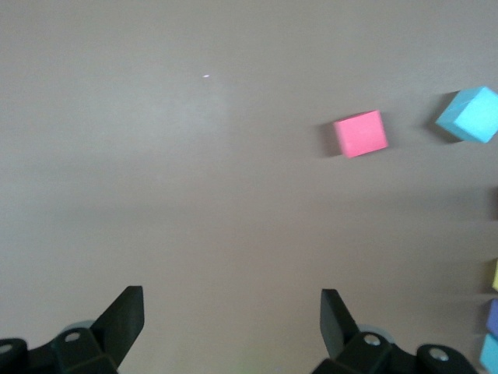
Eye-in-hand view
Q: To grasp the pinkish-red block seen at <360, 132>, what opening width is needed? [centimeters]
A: It measures about 6.8 cm.
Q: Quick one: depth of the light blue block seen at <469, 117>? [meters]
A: Estimated at 0.444 m.
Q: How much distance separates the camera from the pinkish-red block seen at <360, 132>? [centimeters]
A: 46.7 cm.
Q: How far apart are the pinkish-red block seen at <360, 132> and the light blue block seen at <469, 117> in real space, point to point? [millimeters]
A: That's roughly 157 mm.
